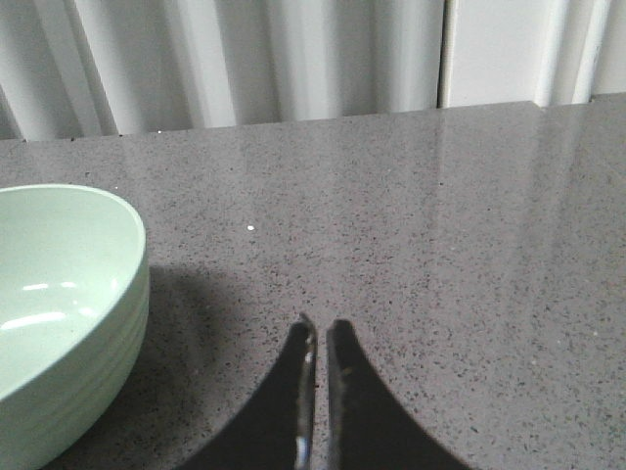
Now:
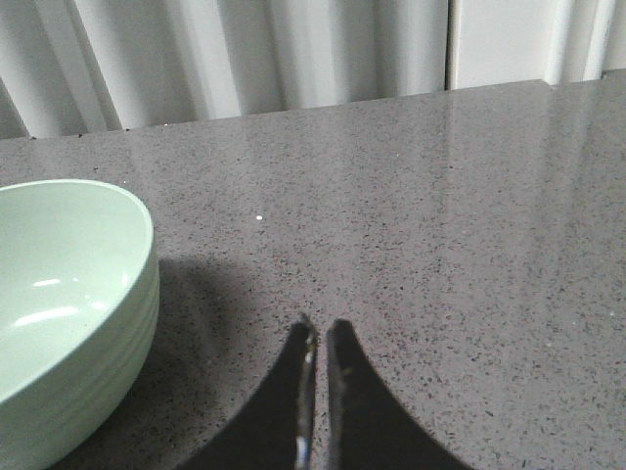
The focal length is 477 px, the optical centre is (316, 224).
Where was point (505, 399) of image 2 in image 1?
[489, 416]
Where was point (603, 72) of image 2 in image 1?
[592, 97]
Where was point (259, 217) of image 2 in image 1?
[251, 228]
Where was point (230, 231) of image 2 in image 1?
[221, 240]
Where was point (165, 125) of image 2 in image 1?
[159, 132]
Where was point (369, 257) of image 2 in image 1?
[359, 270]
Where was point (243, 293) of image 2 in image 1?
[232, 303]
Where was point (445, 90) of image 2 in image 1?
[437, 108]
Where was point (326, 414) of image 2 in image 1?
moved
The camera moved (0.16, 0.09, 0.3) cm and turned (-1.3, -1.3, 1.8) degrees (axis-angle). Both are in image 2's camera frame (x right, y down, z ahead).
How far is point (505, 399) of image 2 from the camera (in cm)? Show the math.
Same point in image 1: (489, 416)
Lens distortion: small
Without the rotation = (489, 416) rotated by (1.3, 1.3, -1.8) degrees = (506, 399)
Shift in x = 506 - 505 = 1 px, too small to triangulate
Estimated depth: about 25.7 cm
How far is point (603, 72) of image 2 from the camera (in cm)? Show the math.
Same point in image 1: (592, 97)
Lens distortion: small
Without the rotation = (592, 97) rotated by (1.3, 1.3, -1.8) degrees = (604, 75)
Shift in y = 75 - 72 = 3 px, too small to triangulate
Estimated depth: about 60.1 cm
